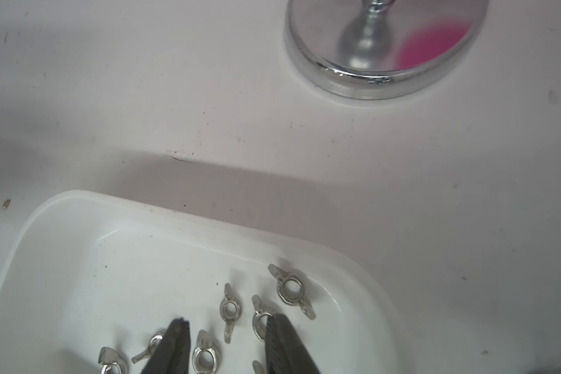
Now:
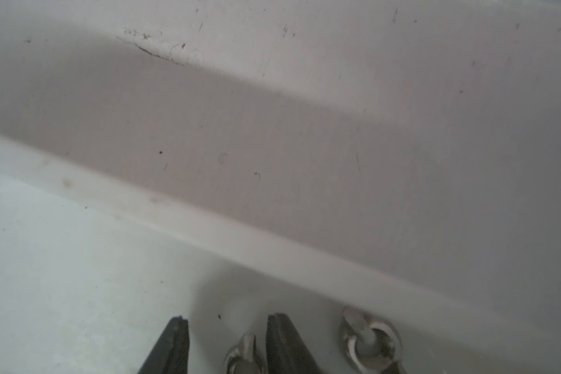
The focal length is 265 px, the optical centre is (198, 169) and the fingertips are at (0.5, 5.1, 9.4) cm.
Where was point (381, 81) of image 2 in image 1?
[287, 156]
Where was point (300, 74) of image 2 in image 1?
[249, 158]
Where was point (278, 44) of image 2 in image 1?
[237, 146]
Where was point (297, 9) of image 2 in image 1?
[244, 129]
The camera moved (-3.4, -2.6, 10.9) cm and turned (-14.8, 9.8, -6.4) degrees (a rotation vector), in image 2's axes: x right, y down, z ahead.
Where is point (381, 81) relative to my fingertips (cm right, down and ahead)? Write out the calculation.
Same point in image 1: (287, 156)
Lens distortion: small
With the camera's turn undone = (287, 156) rotated by (14.8, -9.8, 6.4) degrees = (246, 95)
Shift in x = 246 - 381 = -135 px
Pixels from centre = 246 - 198 = 48 px
Depth = (focal length * move right - pixels from centre * move ahead) / shift = (265 * (-3.4) - 48 * 10.9) / (-135) = (-901 - 523.2) / (-135) = -1424.2 / (-135) = 10.5 cm
Right of the camera ~ 7.2 cm
Down from the camera ~ -3.3 cm
From the fingertips = (right, down, depth) - fingertips = (7.2, -3.3, 10.5) - (0.5, 5.1, 9.4) = (6.7, -8.4, 1.1) cm
If I closed now, would that point be between the fingertips? no
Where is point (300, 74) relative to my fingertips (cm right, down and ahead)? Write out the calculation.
Same point in image 1: (249, 158)
Lens distortion: small
With the camera's turn undone = (249, 158) rotated by (14.8, -9.8, 6.4) degrees = (209, 91)
Shift in x = 209 - 300 = -91 px
Pixels from centre = 209 - 198 = 11 px
Depth = (focal length * move right - pixels from centre * move ahead) / shift = (265 * (-3.4) - 11 * 10.9) / (-91) = (-901 - 119.9) / (-91) = -1020.9 / (-91) = 11.2 cm
Right of the camera ~ 4.3 cm
Down from the camera ~ -3.8 cm
From the fingertips = (right, down, depth) - fingertips = (4.3, -3.8, 11.2) - (0.5, 5.1, 9.4) = (3.8, -8.9, 1.8) cm
If I closed now, would that point be between the fingertips? no
